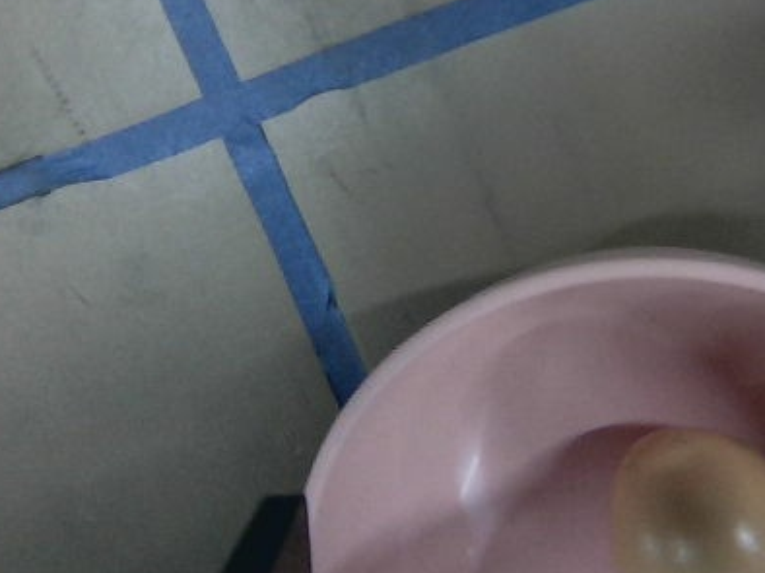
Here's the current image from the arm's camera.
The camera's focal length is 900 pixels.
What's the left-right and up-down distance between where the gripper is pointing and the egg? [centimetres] 3.1cm to the right and 1.9cm down
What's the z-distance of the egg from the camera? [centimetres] 18.0cm
